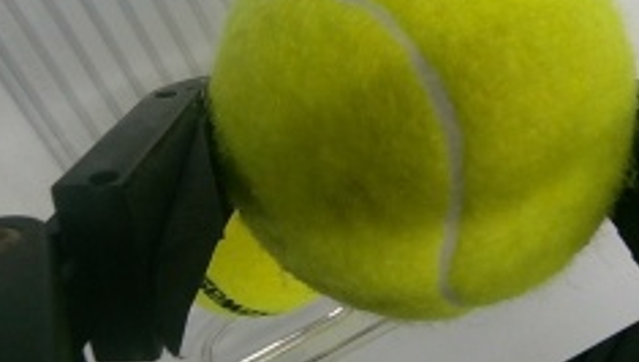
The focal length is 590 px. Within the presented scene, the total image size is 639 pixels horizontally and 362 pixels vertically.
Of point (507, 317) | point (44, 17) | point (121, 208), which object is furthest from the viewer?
point (507, 317)

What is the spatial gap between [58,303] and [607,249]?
0.26m

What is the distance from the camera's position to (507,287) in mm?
90

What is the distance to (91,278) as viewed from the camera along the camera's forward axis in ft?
0.26

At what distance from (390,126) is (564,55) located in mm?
26

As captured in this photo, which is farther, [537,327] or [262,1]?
[537,327]

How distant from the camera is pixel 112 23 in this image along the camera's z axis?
0.20m

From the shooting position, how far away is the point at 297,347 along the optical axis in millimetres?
253

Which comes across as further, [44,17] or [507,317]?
[507,317]

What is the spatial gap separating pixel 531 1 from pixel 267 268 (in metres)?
0.11

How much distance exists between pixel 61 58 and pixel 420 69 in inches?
6.25

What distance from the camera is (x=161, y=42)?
204mm

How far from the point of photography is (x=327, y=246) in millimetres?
92

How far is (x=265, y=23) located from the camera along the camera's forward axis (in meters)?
0.09

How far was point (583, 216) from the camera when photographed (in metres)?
0.09

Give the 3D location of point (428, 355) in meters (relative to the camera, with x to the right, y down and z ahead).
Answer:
(0.050, 0.079, 0.268)

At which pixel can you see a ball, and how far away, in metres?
(425, 102), 0.077 metres

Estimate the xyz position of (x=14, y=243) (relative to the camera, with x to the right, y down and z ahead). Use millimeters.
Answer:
(-37, 8, 76)
